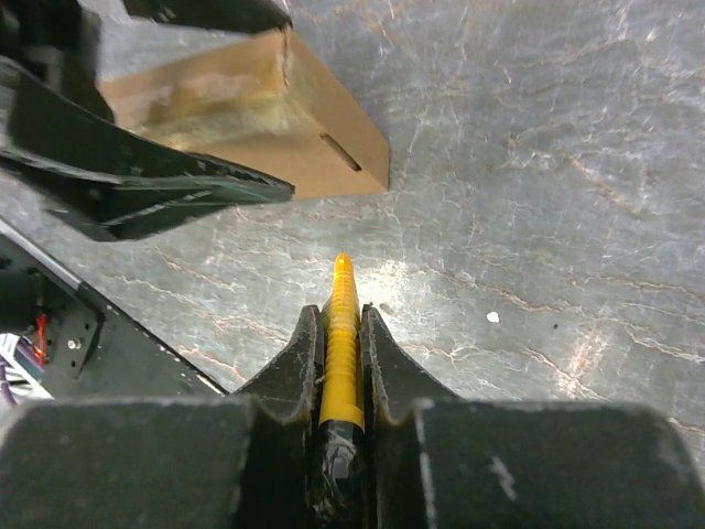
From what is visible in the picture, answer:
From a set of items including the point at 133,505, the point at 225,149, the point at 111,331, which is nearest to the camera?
the point at 133,505

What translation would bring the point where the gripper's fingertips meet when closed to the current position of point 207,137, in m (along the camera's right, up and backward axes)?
(-0.066, 0.079, -0.056)

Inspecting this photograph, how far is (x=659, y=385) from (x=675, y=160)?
0.399 feet

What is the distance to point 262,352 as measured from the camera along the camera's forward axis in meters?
0.330

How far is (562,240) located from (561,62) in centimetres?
10.7

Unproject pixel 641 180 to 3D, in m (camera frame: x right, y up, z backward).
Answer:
(0.161, 0.047, -0.236)

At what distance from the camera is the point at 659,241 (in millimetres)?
232

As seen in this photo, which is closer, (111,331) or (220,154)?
(220,154)

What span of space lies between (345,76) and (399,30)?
0.048 m

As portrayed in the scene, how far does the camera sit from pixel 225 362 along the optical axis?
1.129 ft

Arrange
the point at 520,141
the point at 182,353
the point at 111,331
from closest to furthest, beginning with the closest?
the point at 520,141 → the point at 182,353 → the point at 111,331

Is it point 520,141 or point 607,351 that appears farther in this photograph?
point 520,141

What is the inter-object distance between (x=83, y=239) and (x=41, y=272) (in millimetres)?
59

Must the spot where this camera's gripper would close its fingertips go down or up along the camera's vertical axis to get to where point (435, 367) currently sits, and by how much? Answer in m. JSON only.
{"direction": "down", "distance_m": 0.048}

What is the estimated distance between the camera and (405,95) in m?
0.292

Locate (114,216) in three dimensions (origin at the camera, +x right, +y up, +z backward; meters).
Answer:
(-0.092, 0.019, -0.166)

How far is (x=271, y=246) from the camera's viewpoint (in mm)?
330

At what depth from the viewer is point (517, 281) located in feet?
0.852

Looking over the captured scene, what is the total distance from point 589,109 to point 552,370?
153 mm

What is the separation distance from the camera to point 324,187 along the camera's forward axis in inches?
11.21

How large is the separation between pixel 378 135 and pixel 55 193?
18.7cm

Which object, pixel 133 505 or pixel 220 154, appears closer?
pixel 133 505

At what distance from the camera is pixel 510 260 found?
0.262 metres

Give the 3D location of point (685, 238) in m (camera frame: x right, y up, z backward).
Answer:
(0.179, 0.014, -0.227)

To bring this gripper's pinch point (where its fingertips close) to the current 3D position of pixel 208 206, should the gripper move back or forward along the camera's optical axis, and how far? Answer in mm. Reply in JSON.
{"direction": "forward", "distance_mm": 42}

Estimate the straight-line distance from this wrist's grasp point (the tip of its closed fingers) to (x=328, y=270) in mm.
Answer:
162

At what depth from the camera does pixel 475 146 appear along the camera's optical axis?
273 mm
